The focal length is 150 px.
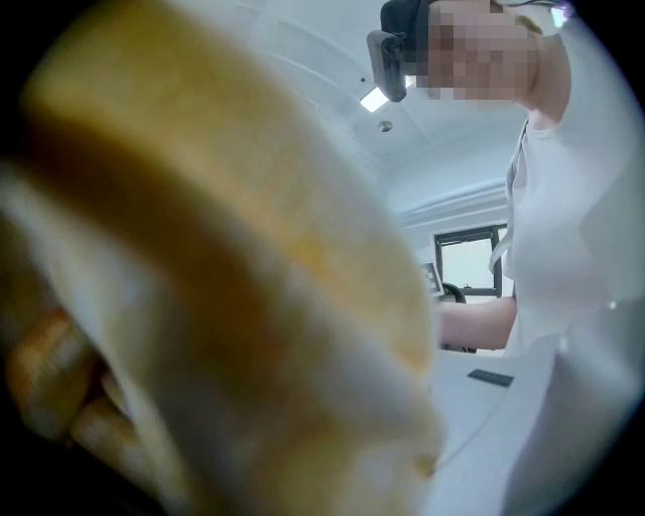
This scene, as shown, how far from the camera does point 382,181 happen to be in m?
2.59

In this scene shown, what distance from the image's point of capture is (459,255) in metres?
1.80

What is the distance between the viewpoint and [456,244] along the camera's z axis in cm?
185.3

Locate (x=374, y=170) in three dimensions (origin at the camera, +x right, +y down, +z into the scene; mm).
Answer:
(939, -1621, 2554)

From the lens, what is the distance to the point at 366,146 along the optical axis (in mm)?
2299

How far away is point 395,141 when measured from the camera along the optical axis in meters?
2.11

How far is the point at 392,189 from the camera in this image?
95.35 inches

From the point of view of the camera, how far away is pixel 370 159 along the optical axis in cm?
235.9

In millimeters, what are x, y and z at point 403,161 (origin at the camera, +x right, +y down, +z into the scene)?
(1429, -1723, 2298)

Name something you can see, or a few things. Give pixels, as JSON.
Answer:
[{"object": "blurred yellow clothing", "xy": [222, 301]}]

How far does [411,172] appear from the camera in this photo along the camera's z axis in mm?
2175
